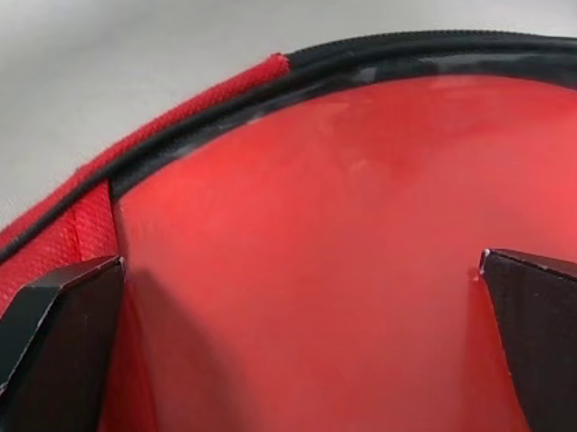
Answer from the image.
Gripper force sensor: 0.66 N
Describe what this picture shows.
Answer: A close-up of a smooth, shiny red item with a curved black edge and red fabric at the left, on a pale surface, with dark gripper fingers at the lower left and right.
Can you tell how far the surface at x=170, y=29 is from the camera? In cm, please. Number only.
Answer: 15.4
Is the surface at x=134, y=398 out past 4 centimetres from the camera?
Answer: Yep.
closer one? the surface at x=168, y=267 / the black zipper edging @ x=450, y=47
Answer: surface at x=168, y=267
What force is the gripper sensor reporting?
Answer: 0.66 N
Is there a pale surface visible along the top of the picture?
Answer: Yes, a pale grey surface runs along the top.
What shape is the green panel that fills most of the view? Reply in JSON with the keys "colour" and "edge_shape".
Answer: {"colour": "red, not green", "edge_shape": "curved along the top"}
